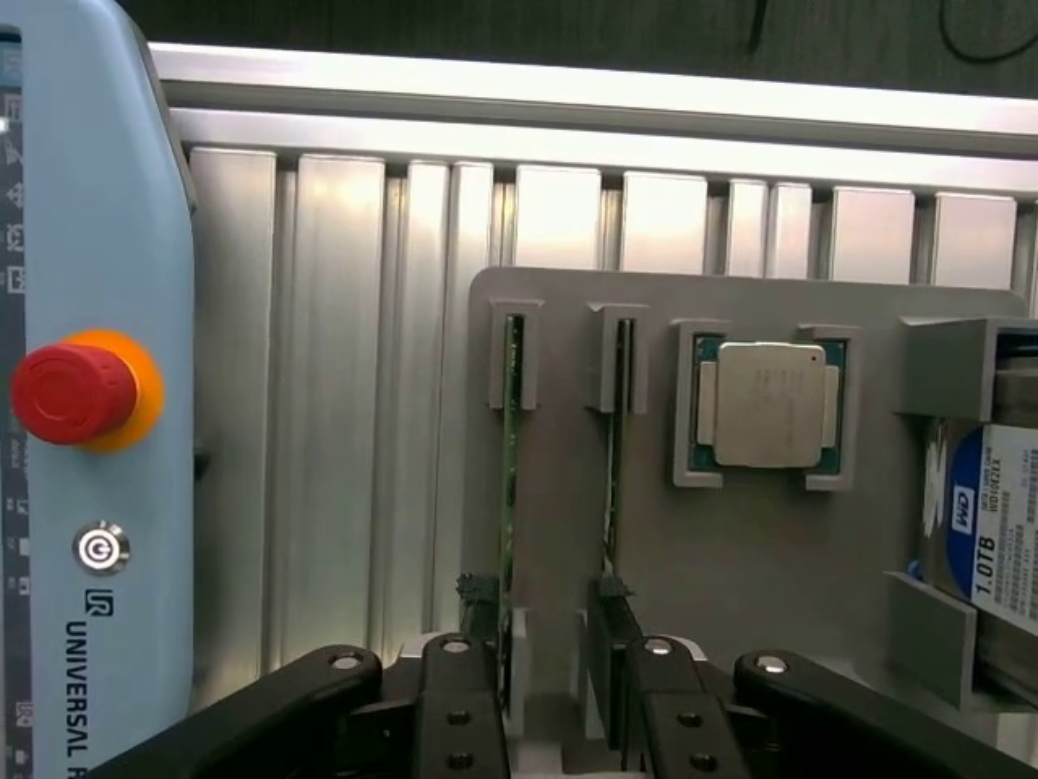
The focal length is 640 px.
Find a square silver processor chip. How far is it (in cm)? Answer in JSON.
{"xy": [769, 417], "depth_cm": 22.0}
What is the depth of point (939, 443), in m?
0.223
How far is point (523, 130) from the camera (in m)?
0.235
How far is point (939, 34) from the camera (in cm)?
111.5
